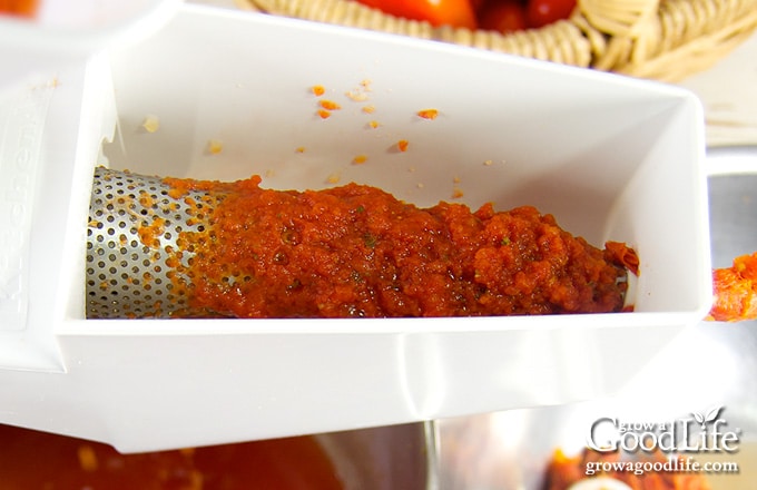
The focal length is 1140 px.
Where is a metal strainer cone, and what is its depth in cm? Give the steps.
Position in the image: (139, 246)
Opposite edges: (133, 316), (145, 176)
Apparent size = √((145 - 133)² + (316 - 176)²) = 141 px
Real size ≈ 4.7 cm
Distance from the camera = focal length × real size / apparent size = 1140 × 4.7 / 141 = 38.0 cm
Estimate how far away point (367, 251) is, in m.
0.383
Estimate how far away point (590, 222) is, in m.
0.433
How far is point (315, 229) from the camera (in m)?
0.383
